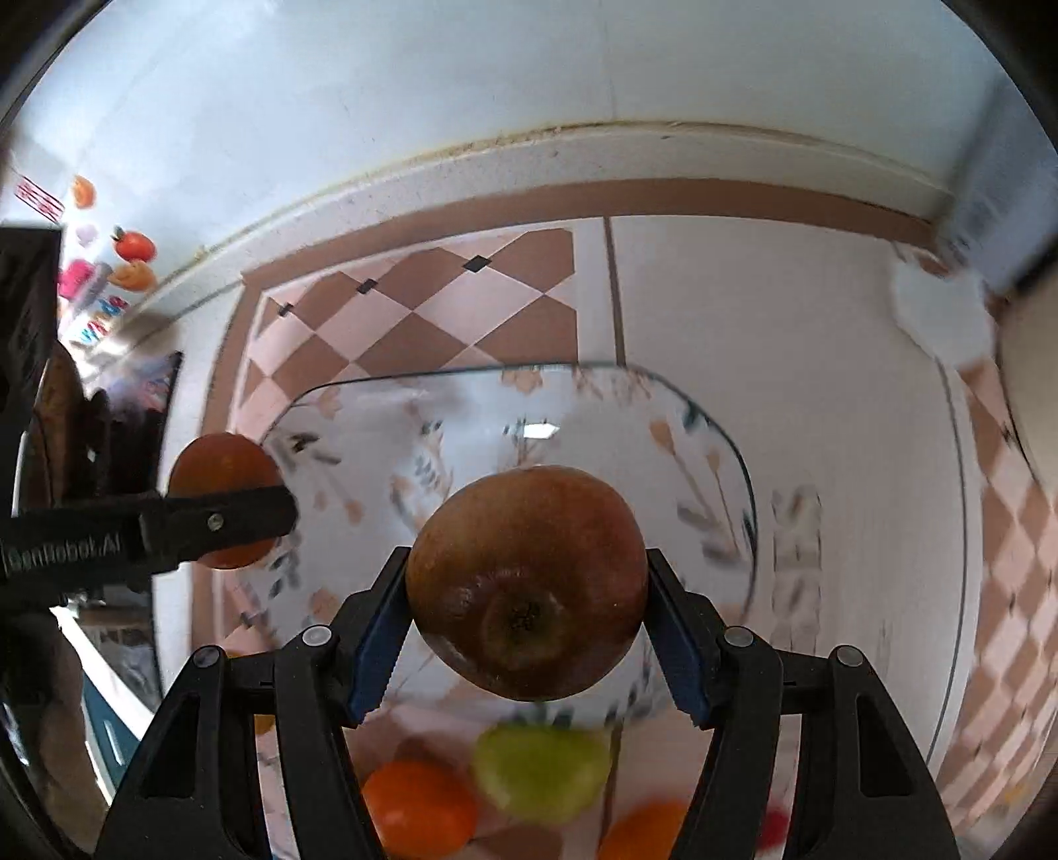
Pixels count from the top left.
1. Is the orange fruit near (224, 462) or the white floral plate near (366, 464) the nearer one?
The orange fruit
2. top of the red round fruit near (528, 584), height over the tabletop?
4.4 inches
